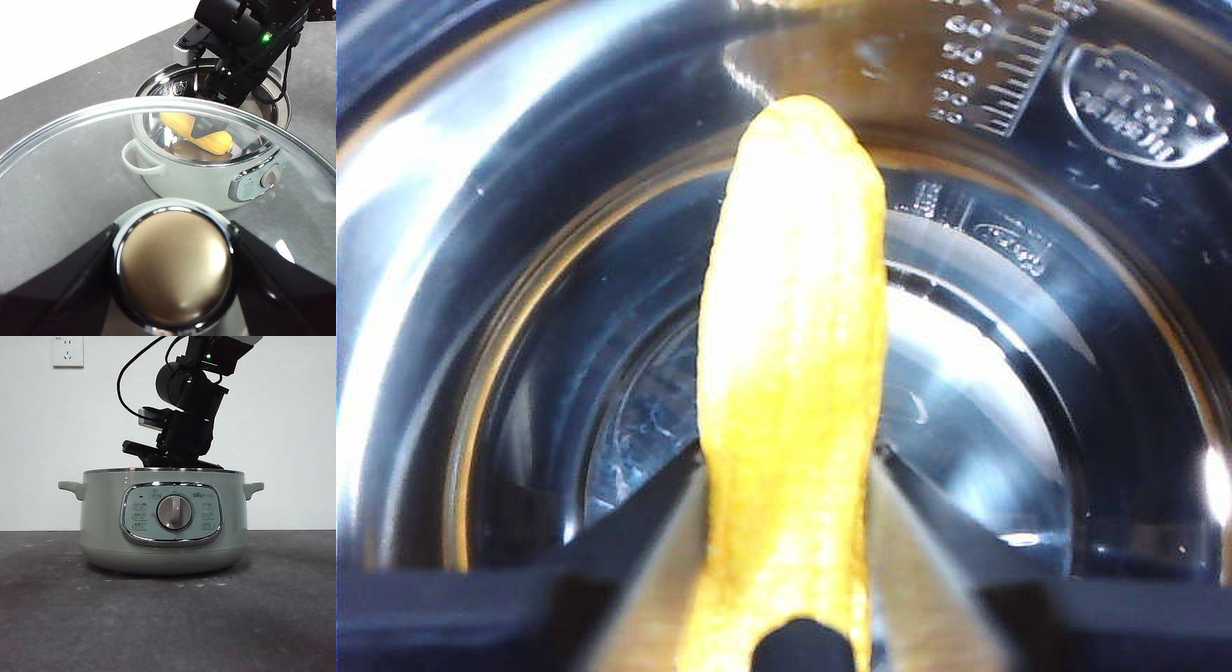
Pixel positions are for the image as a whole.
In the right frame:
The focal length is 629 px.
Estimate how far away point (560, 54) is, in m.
0.12
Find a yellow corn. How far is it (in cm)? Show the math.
Location: (793, 351)
Edges: (697, 380), (881, 390)
Apparent size = sqrt((881 - 697)^2 + (390 - 380)^2) = 184 px
True size ≈ 3.3 cm
Depth = focal length * true size / apparent size = 629 * 3.3 / 184 = 11.3 cm
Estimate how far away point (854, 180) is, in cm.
11.2
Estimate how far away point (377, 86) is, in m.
0.11
